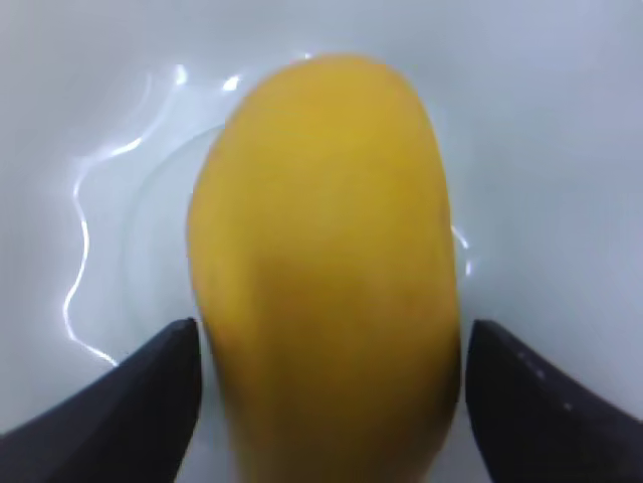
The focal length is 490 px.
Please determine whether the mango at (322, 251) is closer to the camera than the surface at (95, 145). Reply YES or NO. YES
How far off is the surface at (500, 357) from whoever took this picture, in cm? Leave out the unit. 9.9
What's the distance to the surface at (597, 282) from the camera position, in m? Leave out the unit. 0.147
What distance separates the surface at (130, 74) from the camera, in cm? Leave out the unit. 14.1
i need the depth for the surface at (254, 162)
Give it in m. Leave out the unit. 0.100
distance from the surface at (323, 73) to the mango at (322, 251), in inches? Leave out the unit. 1.6
